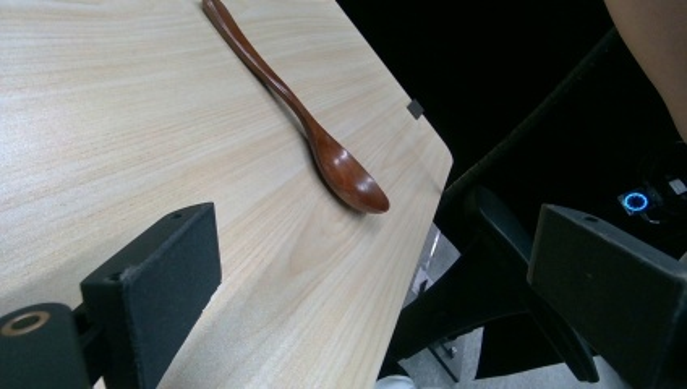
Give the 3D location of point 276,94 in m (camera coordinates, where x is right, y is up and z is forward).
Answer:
(-0.044, 0.067, 0.237)

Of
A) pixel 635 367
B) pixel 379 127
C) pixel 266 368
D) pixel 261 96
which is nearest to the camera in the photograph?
pixel 635 367

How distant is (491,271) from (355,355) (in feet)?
0.875

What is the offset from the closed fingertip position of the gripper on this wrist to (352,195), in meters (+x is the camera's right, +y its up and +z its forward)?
(-0.004, 0.006, 0.104)

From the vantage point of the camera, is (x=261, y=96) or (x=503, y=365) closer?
(x=261, y=96)

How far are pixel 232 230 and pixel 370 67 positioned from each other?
0.309 metres

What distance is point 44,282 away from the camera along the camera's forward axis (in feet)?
0.331

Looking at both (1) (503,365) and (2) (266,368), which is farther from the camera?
(1) (503,365)

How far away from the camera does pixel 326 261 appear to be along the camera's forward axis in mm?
188

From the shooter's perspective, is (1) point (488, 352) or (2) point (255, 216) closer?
(2) point (255, 216)

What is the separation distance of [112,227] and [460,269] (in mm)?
374

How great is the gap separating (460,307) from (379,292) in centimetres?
25.7

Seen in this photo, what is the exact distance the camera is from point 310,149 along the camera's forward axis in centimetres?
23.2

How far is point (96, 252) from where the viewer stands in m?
0.114

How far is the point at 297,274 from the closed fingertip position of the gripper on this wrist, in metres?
0.073

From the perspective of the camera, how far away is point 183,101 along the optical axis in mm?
175

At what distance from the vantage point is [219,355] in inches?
4.90

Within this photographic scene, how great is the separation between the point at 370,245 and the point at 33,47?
0.610 ft

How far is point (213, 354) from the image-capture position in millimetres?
123

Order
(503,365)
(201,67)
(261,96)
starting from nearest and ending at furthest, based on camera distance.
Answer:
(201,67)
(261,96)
(503,365)

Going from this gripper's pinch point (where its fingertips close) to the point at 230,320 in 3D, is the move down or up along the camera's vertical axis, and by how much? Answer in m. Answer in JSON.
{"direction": "down", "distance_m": 0.042}

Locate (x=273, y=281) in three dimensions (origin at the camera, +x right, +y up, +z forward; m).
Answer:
(-0.031, -0.039, 0.157)

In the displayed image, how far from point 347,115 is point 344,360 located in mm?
197

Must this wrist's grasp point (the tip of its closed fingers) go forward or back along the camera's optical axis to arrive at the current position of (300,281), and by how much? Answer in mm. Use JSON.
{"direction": "forward", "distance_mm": 56}

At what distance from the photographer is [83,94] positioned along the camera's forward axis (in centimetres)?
13.9

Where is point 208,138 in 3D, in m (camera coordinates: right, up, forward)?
(-0.066, 0.027, 0.174)

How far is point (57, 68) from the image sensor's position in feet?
0.450
